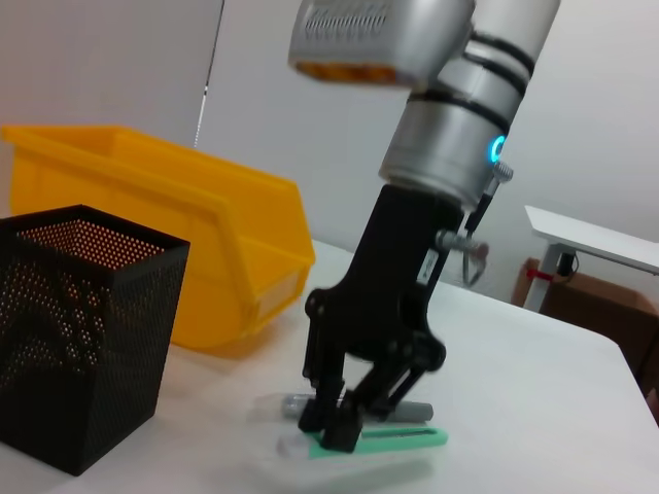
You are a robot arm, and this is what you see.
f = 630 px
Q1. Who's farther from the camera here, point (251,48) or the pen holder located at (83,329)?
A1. point (251,48)

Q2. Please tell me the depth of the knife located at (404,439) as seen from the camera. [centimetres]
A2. 38.5

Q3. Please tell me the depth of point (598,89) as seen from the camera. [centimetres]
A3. 240.1

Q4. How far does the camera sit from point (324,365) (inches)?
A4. 13.0

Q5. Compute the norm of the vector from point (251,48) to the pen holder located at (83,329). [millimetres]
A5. 597

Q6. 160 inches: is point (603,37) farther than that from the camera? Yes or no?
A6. No

